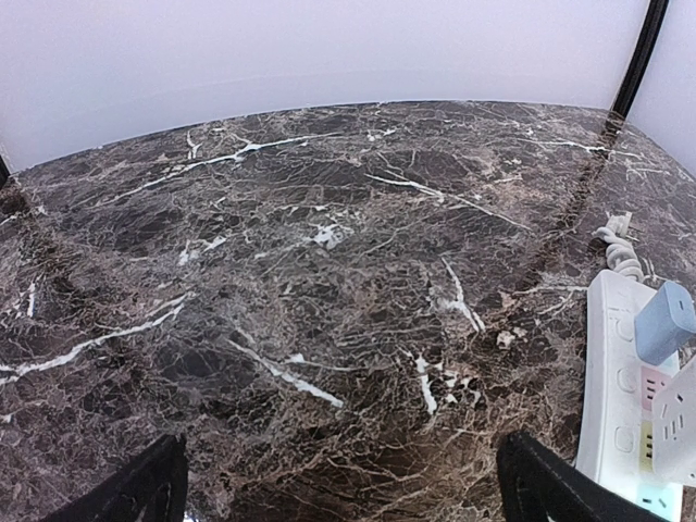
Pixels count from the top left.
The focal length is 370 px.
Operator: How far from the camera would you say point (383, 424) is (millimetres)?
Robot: 202 millimetres
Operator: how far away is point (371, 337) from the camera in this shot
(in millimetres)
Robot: 242 millimetres
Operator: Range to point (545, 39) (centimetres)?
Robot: 50 centimetres
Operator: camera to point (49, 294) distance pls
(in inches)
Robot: 10 inches
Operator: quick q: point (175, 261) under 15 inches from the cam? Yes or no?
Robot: yes
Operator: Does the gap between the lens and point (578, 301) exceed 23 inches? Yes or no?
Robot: no
